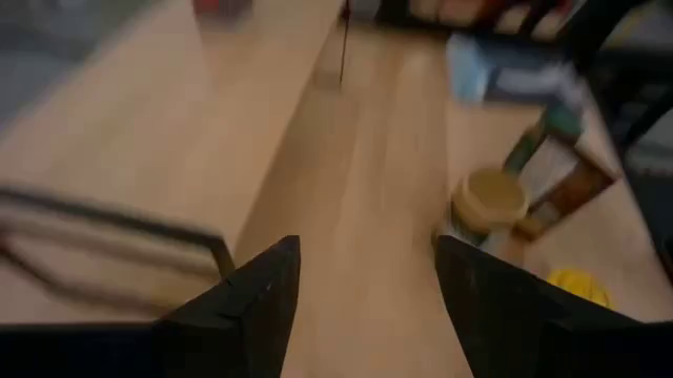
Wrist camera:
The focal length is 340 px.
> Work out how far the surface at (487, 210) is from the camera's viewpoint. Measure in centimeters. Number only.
28.5
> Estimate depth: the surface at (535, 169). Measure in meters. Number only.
0.367
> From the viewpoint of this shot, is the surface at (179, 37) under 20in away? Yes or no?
Yes.
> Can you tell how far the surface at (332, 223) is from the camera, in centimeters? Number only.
38.7
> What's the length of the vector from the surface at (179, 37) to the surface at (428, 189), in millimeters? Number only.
322
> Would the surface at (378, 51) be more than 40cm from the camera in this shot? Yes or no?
Yes.
